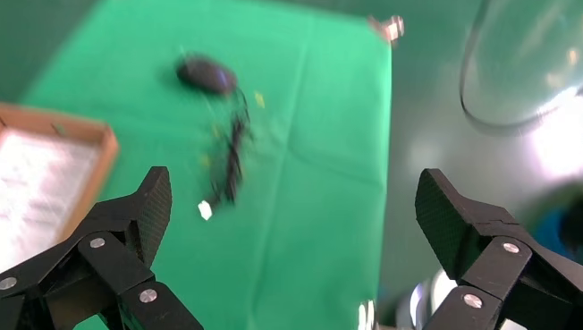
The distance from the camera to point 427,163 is 619 millimeters.
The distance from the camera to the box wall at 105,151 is 519 millimeters.
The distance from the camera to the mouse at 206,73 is 625 millimeters.
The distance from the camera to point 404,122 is 659 millimeters.
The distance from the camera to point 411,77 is 723 millimeters.
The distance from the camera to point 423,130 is 655 millimeters.
